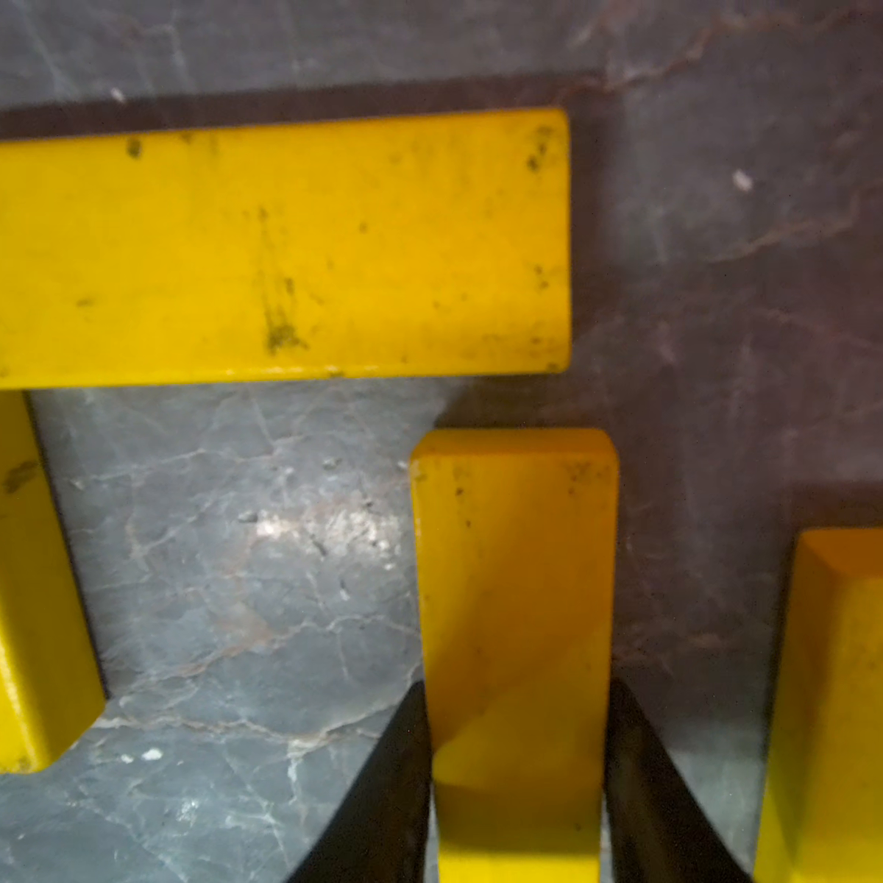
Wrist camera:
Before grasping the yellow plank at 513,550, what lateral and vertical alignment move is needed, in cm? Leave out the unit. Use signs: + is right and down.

[0.0, -4.0]

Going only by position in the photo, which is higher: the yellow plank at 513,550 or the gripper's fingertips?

the yellow plank at 513,550

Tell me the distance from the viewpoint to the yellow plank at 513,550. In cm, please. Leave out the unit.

7.5

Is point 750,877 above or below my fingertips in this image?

below

